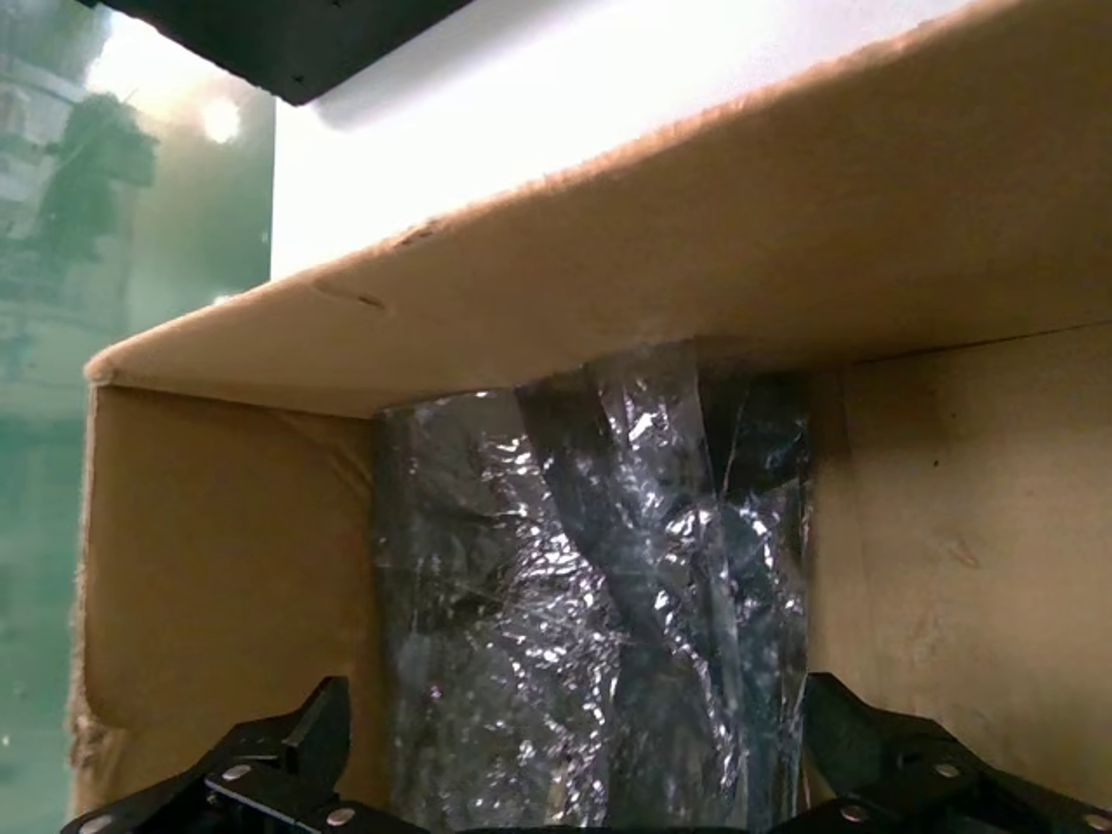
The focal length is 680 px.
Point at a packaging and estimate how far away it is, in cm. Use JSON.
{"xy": [602, 608], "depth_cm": 21.9}
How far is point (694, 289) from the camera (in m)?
0.15
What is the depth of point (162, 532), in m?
0.21
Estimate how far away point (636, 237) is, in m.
0.12
